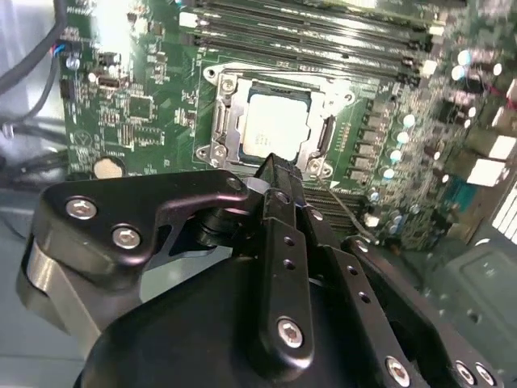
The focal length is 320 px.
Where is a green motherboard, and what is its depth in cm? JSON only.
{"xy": [368, 92], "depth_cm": 22.1}
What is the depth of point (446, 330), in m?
0.094
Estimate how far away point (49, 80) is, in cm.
22.2
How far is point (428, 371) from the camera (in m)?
0.086
